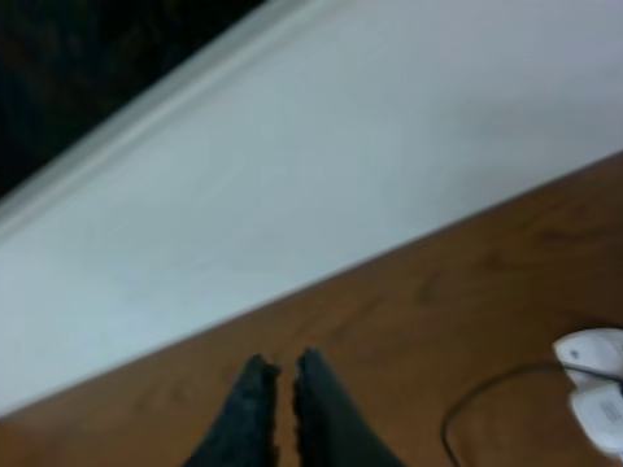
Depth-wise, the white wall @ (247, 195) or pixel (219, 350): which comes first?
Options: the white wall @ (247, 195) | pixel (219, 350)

the white wall @ (247, 195)

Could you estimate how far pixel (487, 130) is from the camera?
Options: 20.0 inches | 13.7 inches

20.0 inches

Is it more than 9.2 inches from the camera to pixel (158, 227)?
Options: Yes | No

Yes

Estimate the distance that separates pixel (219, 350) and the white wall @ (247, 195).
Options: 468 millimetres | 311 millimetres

311 millimetres

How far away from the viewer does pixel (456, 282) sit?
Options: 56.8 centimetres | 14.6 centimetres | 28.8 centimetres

56.8 centimetres

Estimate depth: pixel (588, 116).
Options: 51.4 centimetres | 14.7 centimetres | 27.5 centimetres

51.4 centimetres

